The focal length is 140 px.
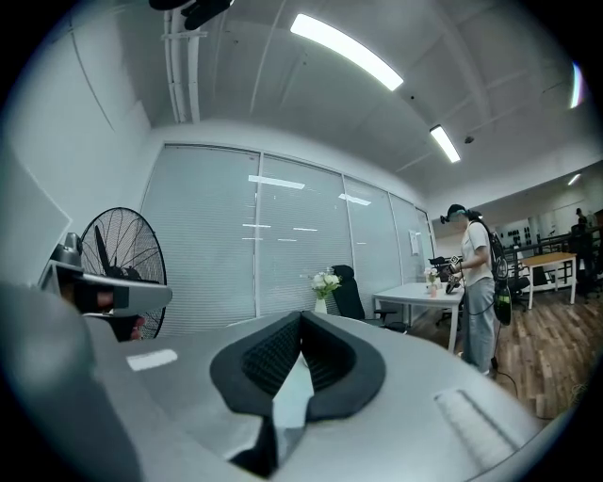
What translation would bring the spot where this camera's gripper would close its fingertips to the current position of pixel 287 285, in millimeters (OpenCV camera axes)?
(-114, 342, 1136)

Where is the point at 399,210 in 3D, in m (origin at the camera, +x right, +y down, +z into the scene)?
(1.867, -0.603, 2.381)

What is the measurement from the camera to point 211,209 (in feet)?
3.609

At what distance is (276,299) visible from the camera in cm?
117.5

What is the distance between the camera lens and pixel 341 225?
1.641 metres

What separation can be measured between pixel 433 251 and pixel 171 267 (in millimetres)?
4993

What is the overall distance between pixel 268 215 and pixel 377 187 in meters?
1.947

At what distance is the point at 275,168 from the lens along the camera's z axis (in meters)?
1.433

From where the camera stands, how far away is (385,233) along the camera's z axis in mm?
2013

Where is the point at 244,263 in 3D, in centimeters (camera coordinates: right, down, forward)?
(-47.6, 17.8, 113.8)

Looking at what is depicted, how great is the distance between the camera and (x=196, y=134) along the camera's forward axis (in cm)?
111.3

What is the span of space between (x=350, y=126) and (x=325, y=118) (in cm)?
53.8

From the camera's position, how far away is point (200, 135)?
113.1cm

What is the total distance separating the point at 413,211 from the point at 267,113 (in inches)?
134.53

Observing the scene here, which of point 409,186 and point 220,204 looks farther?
point 409,186

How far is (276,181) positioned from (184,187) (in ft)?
2.927

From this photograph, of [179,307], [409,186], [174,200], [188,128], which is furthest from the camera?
[409,186]

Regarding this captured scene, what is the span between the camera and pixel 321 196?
5.263ft

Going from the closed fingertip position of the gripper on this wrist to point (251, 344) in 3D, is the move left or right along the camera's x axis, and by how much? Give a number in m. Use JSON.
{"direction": "left", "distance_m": 0.019}

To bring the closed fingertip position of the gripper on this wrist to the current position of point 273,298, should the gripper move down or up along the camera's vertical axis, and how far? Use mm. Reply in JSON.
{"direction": "down", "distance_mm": 440}

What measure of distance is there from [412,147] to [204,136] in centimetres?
391.1

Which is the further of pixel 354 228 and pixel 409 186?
pixel 409 186

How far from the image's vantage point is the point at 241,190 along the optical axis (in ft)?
4.070

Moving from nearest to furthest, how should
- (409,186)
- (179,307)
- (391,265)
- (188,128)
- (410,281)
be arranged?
(179,307) → (188,128) → (391,265) → (410,281) → (409,186)

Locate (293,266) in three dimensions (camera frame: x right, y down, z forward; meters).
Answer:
(-0.073, 0.232, 1.298)

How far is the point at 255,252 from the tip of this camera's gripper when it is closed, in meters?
1.145

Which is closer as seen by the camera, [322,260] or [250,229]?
[250,229]
